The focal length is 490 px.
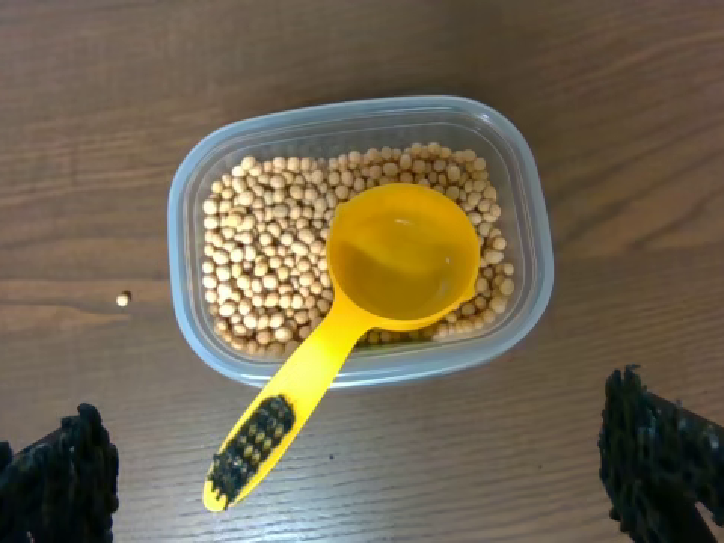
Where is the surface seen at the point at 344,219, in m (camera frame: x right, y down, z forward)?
(-0.008, -0.023, 0.216)

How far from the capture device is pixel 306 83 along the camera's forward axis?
293mm

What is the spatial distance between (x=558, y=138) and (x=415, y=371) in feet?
0.570

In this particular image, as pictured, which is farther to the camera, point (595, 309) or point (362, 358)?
point (595, 309)

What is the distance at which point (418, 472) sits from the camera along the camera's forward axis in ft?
0.865

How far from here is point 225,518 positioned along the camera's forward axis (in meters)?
0.260

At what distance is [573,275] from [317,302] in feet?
0.488

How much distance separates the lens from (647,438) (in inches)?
3.24

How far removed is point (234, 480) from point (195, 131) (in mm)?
201

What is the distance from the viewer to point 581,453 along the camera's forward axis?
0.264 m

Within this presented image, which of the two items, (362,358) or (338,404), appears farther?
(338,404)

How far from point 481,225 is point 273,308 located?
0.339 ft

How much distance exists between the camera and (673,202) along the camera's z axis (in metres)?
0.283

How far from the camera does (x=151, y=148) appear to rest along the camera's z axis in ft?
0.941

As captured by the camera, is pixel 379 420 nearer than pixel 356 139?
No

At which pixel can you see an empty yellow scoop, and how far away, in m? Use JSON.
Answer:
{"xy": [400, 257], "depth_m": 0.220}

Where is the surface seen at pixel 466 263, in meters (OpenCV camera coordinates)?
(0.045, -0.004, 0.212)

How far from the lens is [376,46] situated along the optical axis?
11.67 inches

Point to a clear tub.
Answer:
(537, 225)
